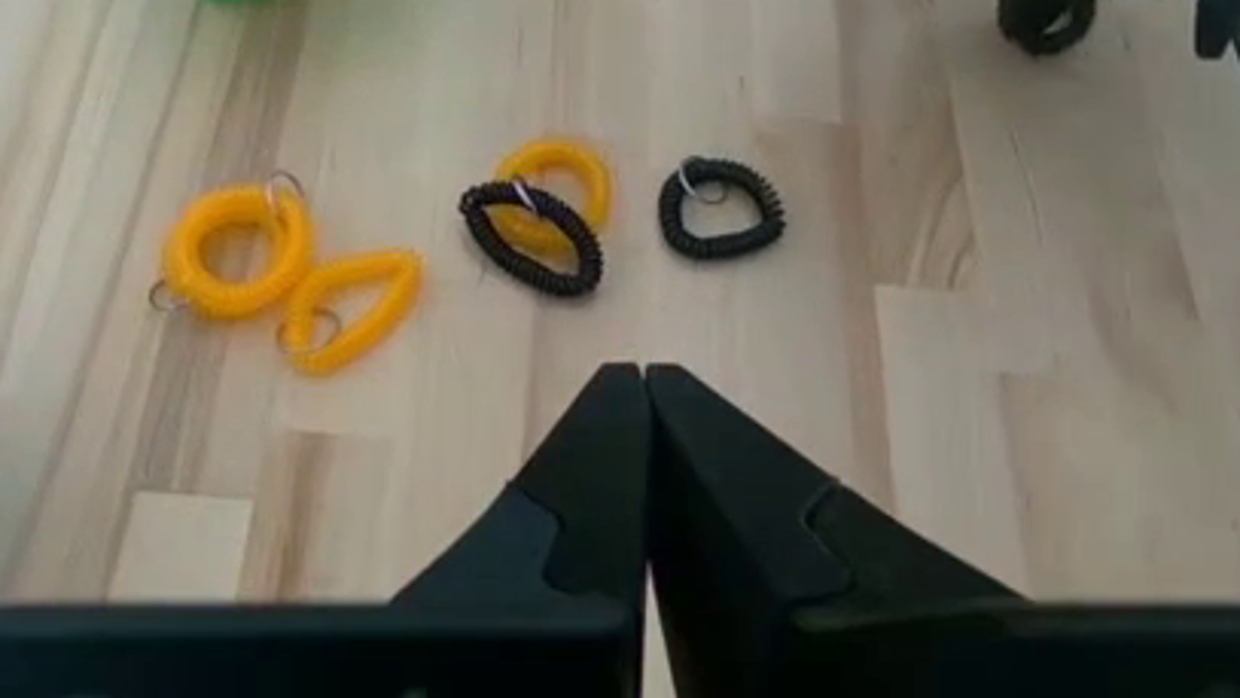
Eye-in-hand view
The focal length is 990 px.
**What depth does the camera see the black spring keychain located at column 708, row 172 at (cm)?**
Approximately 41.9 centimetres.

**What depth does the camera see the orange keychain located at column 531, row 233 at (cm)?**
Approximately 39.8 centimetres.

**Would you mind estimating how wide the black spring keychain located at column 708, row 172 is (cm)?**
Approximately 5.2 centimetres.

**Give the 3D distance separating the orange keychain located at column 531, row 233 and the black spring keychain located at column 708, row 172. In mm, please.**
Approximately 81 millimetres.

